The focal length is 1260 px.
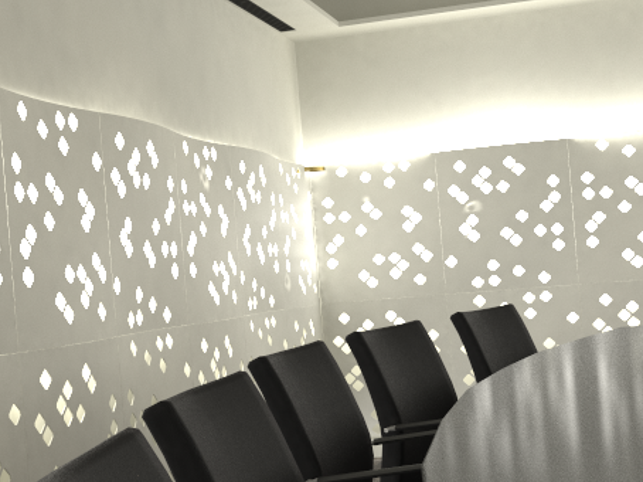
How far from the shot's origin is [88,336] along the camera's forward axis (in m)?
3.38

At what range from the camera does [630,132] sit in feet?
18.4

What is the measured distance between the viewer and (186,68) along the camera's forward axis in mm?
4569

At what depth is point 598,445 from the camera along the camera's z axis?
58.8 inches

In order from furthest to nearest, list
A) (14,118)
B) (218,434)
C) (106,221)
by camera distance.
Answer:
1. (106,221)
2. (14,118)
3. (218,434)

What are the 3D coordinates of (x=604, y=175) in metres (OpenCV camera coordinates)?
(1.25, -0.29, 5.62)

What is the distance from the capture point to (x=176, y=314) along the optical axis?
4.11 meters

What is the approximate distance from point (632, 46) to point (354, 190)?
4.61 feet

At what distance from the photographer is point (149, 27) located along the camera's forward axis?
4.25m

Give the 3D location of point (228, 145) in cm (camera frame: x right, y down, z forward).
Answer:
(-35, -36, 478)

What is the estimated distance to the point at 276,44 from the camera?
19.0 ft

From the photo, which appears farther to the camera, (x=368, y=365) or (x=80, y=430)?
(x=80, y=430)

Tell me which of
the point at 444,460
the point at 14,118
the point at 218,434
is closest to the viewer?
the point at 444,460

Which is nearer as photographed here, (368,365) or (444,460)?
(444,460)

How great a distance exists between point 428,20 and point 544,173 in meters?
0.89

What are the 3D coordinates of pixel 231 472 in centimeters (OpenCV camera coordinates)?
(-11, 29, 157)

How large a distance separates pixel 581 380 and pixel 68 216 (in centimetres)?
162

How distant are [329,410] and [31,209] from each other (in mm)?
1167

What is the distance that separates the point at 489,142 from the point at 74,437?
312cm

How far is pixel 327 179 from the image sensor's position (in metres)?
5.93

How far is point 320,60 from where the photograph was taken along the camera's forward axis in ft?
19.9

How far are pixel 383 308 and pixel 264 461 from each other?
413 centimetres

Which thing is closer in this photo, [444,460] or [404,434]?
[444,460]
